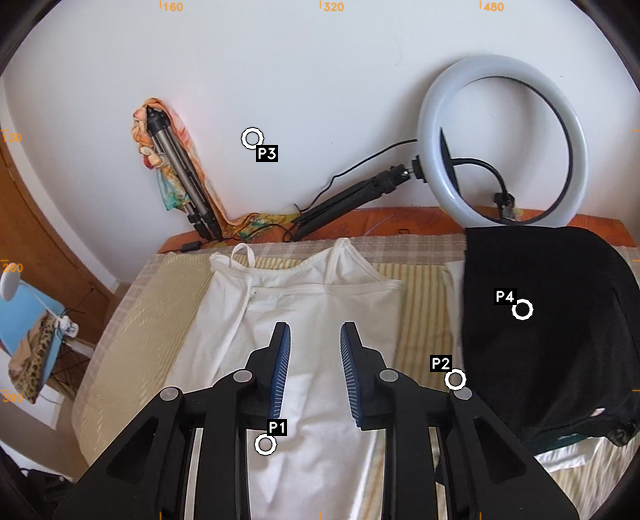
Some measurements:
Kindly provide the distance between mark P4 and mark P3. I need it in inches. ~16.5 in
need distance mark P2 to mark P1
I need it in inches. ~7.4 in
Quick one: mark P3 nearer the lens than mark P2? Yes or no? No
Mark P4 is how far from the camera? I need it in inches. ~5.1 in
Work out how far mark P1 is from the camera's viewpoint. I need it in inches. ~7.5 in
